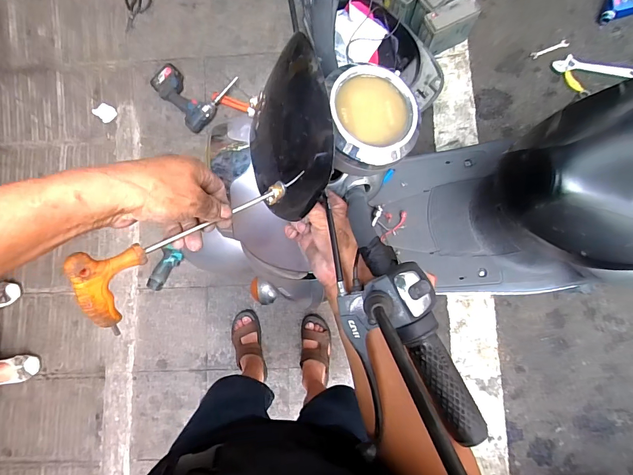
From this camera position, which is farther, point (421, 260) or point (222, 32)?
point (222, 32)

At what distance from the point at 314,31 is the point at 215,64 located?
1.138 meters

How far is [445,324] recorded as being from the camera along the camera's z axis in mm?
1313

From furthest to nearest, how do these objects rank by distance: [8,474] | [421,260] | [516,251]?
[8,474], [421,260], [516,251]

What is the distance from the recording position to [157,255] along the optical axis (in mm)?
1379

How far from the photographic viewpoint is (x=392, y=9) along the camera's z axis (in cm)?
135.0

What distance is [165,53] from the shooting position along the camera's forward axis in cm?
140.8

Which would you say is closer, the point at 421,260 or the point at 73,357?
the point at 421,260

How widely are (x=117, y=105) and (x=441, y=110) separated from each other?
48.83 inches

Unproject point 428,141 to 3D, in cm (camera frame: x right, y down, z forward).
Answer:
(42.8, -36.7, 142.6)

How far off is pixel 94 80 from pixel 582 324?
2016mm

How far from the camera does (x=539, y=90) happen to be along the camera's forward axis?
4.524ft

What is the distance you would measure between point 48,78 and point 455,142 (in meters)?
1.604

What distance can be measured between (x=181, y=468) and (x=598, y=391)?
1.453 m

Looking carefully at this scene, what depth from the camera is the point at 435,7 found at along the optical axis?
1272 mm

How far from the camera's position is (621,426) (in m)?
1.235

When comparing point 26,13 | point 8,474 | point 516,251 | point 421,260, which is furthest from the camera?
point 26,13

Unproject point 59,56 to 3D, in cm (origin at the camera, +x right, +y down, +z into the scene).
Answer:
(-101.1, -71.2, 143.0)

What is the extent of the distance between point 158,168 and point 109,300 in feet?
0.415

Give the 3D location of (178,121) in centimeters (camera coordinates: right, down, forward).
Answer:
(-53.9, -45.2, 143.2)

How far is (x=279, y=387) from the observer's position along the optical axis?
1312 mm

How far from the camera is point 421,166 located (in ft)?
3.455

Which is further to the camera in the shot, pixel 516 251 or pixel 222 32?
pixel 222 32
